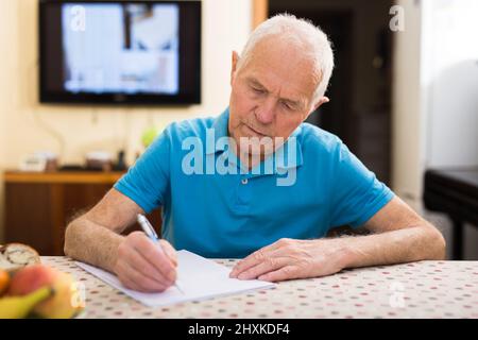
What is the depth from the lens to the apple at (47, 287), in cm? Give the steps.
Edges: (0, 291), (82, 291)
Real size across the view ≈ 9.5 cm
Apparent size = 82 - 0 = 82 px
Focal length ≈ 610 px
Depth = focal length × real size / apparent size = 610 × 9.5 / 82 = 70.7 cm
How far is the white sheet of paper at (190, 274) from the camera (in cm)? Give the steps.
Edges: (75, 262), (273, 285)
Real size across the view ≈ 28.7 cm
Apparent size = √((273 - 75)² + (285 - 262)²) = 199 px
Depth = focal length × real size / apparent size = 610 × 28.7 / 199 = 88.0 cm
